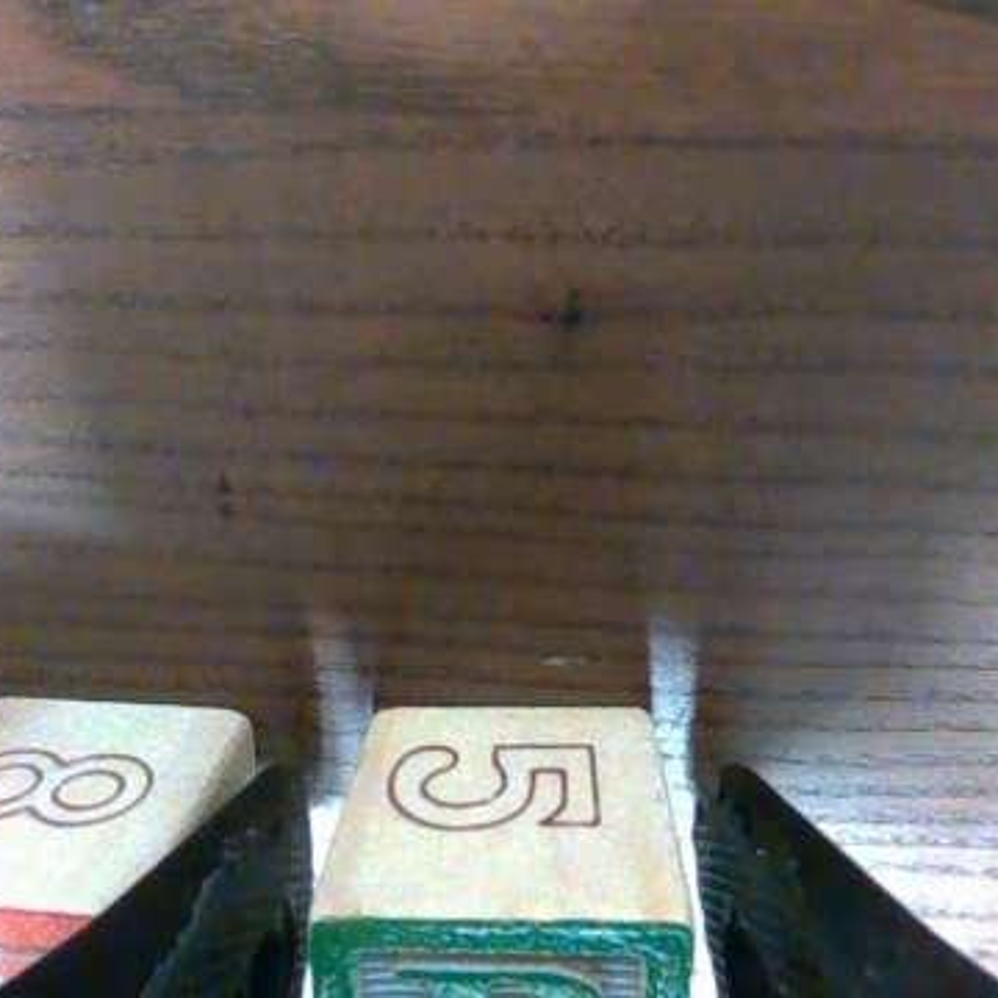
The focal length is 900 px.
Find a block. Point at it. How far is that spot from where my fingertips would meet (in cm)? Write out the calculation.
Where the fingertips would meet: pixel (487, 818), depth: about 9.5 cm
Block: pixel (500, 885), depth: about 7.1 cm
Ahead = object depth - fingertip depth = 7.1 - 9.5 = -2.4 cm
Right of the fingertips: about 0.1 cm
Down from the fingertips: about -0.3 cm
Distance = sqrt(ahead^2 + right^2 + down^2) = sqrt((-2.4)^2 + 0.1^2 + (-0.3)^2) = 2.4 cm
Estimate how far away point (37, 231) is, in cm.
8.2
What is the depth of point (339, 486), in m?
0.09
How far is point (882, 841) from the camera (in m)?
0.10
